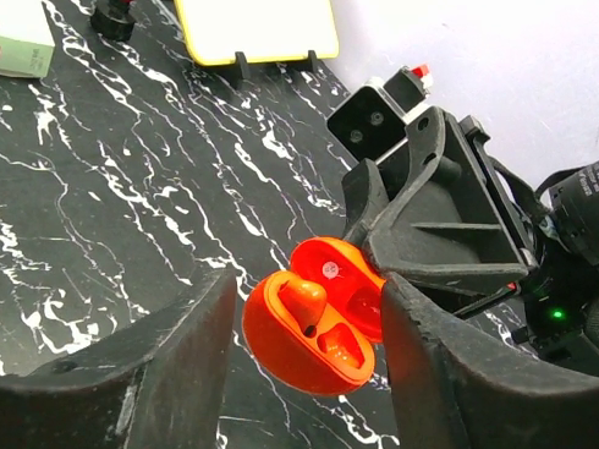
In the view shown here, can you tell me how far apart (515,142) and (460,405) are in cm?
64.8

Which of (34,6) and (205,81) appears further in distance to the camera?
(205,81)

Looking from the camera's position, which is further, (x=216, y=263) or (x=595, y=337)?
(x=216, y=263)

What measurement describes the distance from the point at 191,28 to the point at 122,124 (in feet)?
0.446

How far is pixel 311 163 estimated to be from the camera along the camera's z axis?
549mm

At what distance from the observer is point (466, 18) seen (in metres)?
0.637

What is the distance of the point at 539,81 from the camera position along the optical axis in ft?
1.989

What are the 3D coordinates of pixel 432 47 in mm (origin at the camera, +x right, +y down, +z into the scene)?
(189, -252, 674)

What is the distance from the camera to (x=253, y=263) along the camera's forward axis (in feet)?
1.347

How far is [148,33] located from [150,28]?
13 mm

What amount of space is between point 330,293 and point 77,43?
1.339ft

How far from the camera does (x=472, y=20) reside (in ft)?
2.074

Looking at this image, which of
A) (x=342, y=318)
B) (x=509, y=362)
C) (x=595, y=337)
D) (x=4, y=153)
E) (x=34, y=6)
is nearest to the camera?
(x=509, y=362)

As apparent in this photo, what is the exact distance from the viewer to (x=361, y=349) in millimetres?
164

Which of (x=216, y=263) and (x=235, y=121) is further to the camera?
(x=235, y=121)

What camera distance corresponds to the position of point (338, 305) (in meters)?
0.166

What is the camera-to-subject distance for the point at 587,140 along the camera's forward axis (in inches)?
23.40

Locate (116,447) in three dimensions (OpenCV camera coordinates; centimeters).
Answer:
(-2.5, 3.1, 6.6)

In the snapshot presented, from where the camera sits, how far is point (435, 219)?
20.7cm

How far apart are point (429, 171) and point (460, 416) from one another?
5.96 inches

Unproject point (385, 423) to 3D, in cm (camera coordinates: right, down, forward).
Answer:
(7.0, 16.1, 38.5)

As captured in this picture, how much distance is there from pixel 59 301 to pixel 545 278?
0.984 feet

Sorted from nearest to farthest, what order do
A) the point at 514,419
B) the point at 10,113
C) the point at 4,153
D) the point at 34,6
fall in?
the point at 514,419 → the point at 4,153 → the point at 10,113 → the point at 34,6
